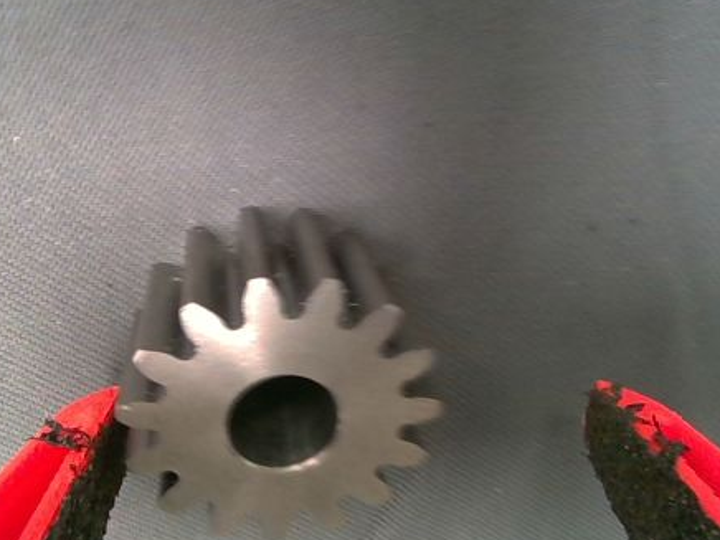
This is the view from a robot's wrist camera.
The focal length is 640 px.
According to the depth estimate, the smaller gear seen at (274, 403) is 8.9 cm from the camera.
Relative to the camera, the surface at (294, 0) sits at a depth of 8.4 cm.
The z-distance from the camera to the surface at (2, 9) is 7.6 cm.
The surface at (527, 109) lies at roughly 9.8 cm from the camera.
